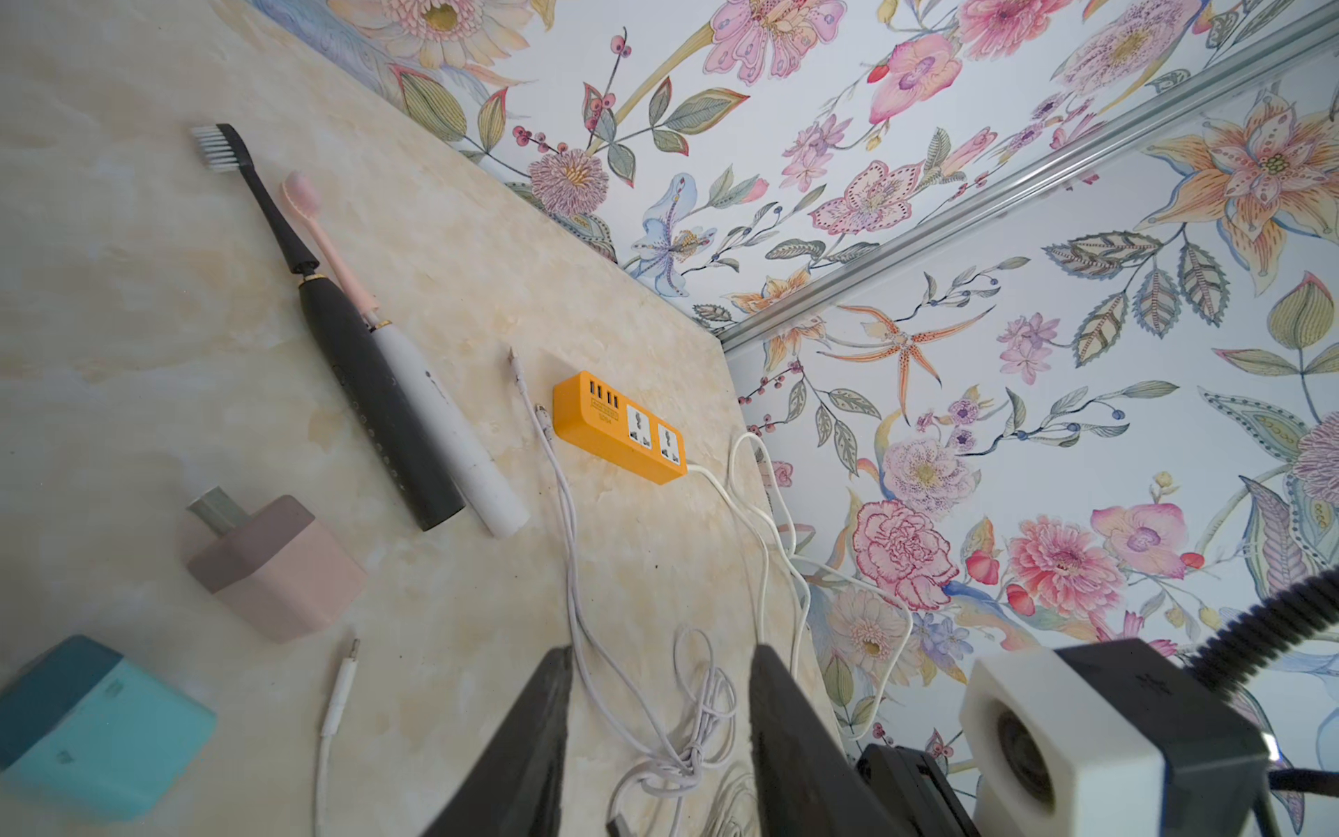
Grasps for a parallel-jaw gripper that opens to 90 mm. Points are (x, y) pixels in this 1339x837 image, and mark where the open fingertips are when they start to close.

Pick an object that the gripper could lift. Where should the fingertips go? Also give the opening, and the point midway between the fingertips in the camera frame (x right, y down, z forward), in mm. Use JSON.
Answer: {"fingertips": [[169, 474], [345, 630]], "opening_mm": 86, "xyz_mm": [-160, 56, 187]}

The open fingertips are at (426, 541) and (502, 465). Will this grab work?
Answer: No

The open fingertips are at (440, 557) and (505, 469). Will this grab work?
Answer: No

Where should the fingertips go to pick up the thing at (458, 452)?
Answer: [[282, 361], [431, 361]]

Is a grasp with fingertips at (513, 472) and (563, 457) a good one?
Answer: Yes

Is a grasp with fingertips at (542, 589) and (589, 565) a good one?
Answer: No

